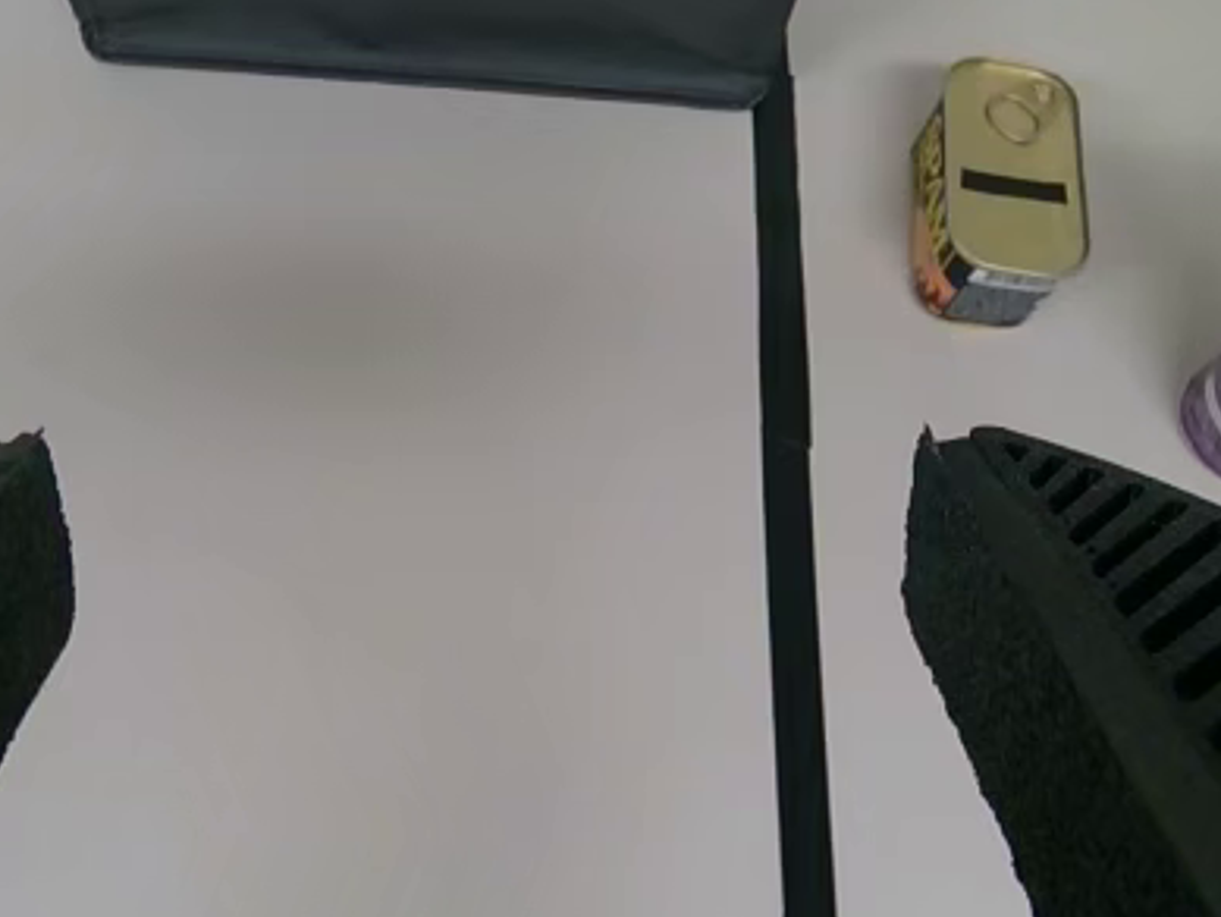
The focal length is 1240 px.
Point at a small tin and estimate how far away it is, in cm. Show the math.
Pixel: (1002, 224)
Edges: (999, 61), (999, 325)
Apparent span = 325 - 61 = 264 px
Real span ≈ 11.0 cm
Depth = focal length × real span / apparent span = 1240 × 11.0 / 264 = 51.7 cm
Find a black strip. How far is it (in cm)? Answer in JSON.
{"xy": [779, 249], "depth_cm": 51.4}
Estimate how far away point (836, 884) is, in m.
0.410
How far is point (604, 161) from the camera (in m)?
0.526
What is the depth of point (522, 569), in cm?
44.8
